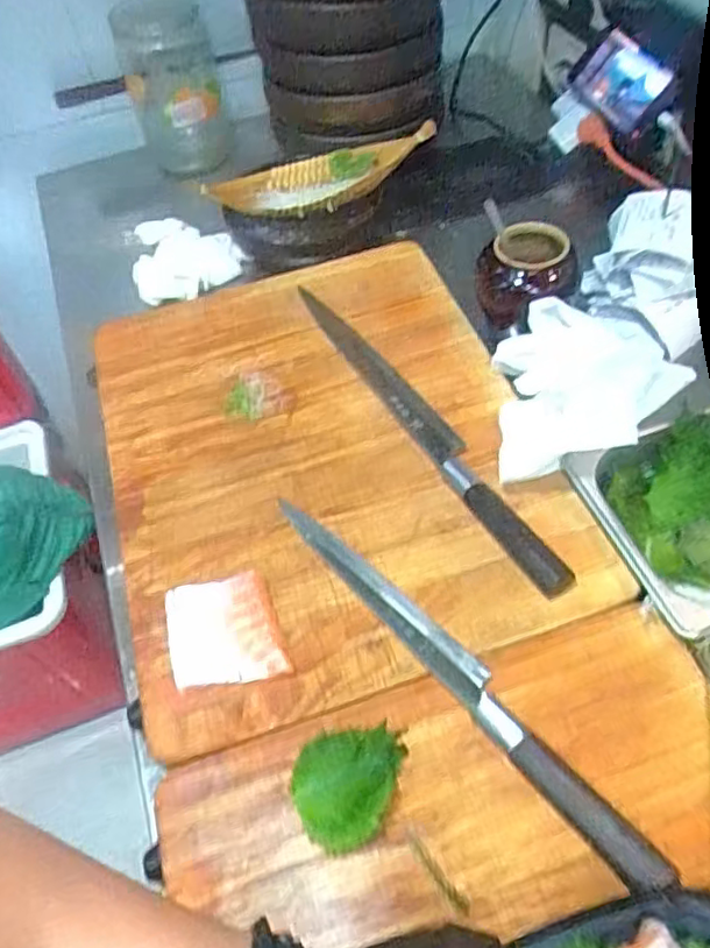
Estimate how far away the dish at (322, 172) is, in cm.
85.3
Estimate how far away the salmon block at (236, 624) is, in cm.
52.3
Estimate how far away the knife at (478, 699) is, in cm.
49.5
